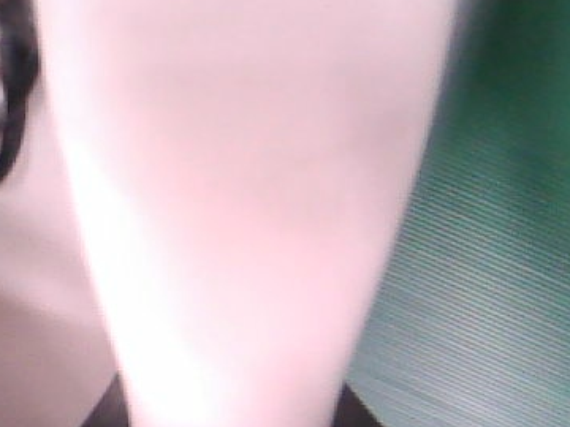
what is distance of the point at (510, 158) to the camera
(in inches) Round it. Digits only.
7
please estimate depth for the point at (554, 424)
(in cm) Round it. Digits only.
19
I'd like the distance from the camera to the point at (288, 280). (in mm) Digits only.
89
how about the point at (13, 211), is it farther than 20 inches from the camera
Nope
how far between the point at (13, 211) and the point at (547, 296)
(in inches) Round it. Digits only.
5
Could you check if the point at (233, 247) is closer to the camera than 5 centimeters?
Nope
